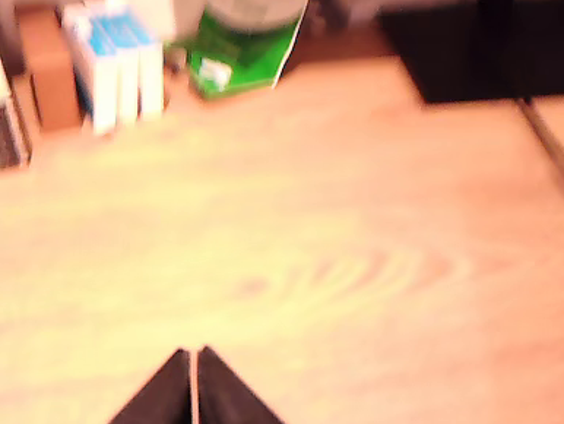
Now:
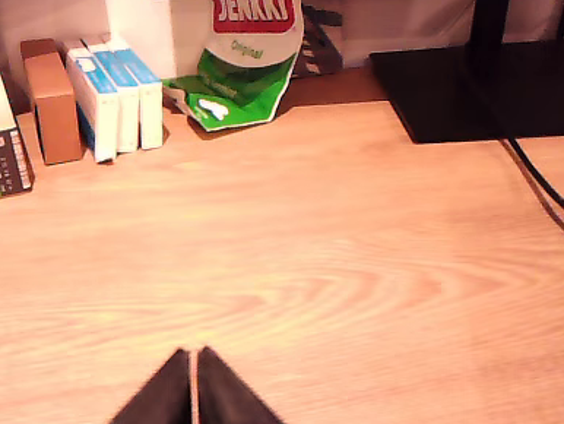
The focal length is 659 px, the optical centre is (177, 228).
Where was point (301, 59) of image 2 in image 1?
[308, 13]
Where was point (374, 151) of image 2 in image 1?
[383, 117]
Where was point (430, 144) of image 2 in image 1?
[441, 107]
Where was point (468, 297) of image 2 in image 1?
[480, 277]
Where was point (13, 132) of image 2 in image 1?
[9, 99]
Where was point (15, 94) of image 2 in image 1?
[9, 56]
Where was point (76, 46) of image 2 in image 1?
[72, 2]
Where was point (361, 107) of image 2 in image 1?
[370, 65]
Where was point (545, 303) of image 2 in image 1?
[560, 283]
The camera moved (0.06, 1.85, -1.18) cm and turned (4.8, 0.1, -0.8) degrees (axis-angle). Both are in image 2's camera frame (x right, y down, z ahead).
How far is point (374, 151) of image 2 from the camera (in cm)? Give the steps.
In image 1: (383, 117)
Lens distortion: small
Without the rotation = (383, 117) rotated by (-4.8, -0.1, 0.8) degrees = (381, 176)
Parallax in y = 176 − 151 = 25 px
Pixels from centre = 176 − 228 = -52 px
Depth = (focal length × move down − pixels from centre × move ahead) ÷ parallax = (659 × 1.85 − (-52) × (-1.18)) ÷ 25 = (1219.15 − 61.36) ÷ 25 = 1157.79 ÷ 25 = 46.3 cm
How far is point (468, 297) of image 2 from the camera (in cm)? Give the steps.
In image 1: (480, 277)
Lens distortion: small
Without the rotation = (480, 277) rotated by (-4.8, -0.1, 0.8) degrees = (481, 337)
Parallax in y = 337 − 297 = 40 px
Pixels from centre = 337 − 228 = 109 px
Depth = (focal length × move down − pixels from centre × move ahead) ÷ parallax = (659 × 1.85 − 109 × (-1.18)) ÷ 40 = (1219.15 − (-128.62)) ÷ 40 = 1347.77 ÷ 40 = 33.7 cm
